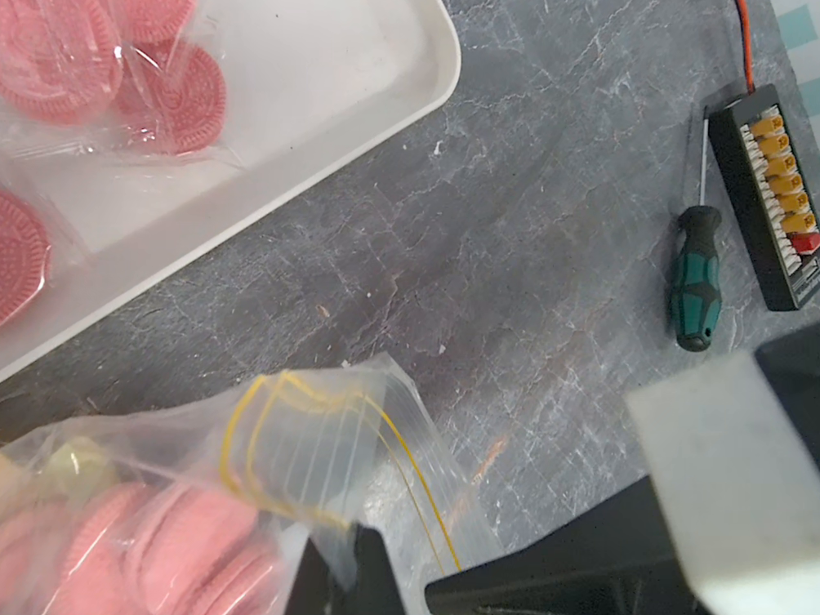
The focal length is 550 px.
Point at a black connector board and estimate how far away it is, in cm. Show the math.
Position in the image: (754, 150)
Edges: (737, 99), (806, 301)
Size in the image = sqrt((806 - 737)**2 + (301 - 99)**2) = 213 px
Actual size ~ 14.3 cm
Depth = focal length * actual size / size in the image = 550 * 14.3 / 213 = 36.9 cm
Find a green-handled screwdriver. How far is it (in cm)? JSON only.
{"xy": [694, 293], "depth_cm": 33.3}
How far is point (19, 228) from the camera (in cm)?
18.3
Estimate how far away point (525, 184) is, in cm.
30.4
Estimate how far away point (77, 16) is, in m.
0.175
